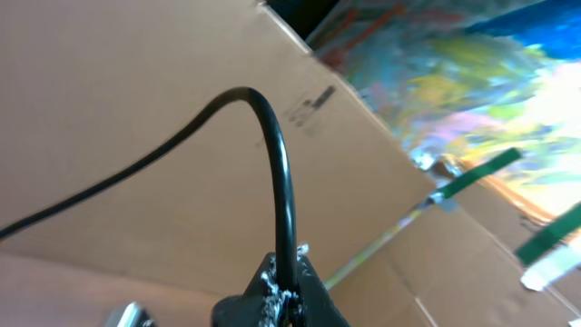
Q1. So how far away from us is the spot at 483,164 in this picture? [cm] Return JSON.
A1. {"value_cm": 101.4}

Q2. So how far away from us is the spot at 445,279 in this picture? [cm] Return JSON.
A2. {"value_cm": 93.2}

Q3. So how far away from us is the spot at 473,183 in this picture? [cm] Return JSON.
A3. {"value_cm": 100.3}

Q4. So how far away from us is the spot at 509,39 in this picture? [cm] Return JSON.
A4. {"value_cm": 115.9}

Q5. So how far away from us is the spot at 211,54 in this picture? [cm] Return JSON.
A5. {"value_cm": 55.6}

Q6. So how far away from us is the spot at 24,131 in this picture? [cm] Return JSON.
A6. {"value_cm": 52.7}

